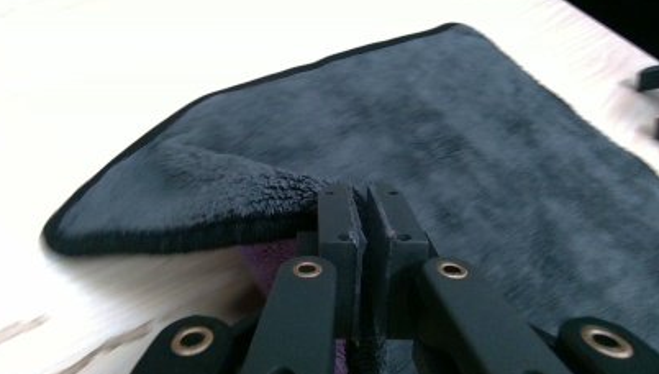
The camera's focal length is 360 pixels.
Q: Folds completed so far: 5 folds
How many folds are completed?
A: 5 folds
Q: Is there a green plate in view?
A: No, there is no green plate in view.
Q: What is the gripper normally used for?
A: It is used for grasping and holding things.
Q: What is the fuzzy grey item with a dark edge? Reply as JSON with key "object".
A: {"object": "towel"}
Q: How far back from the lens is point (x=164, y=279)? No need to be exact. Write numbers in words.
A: fifteen centimetres
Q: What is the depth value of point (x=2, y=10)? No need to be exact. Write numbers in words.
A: twenty-three centimetres
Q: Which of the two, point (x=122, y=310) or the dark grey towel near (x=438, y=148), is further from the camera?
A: the dark grey towel near (x=438, y=148)
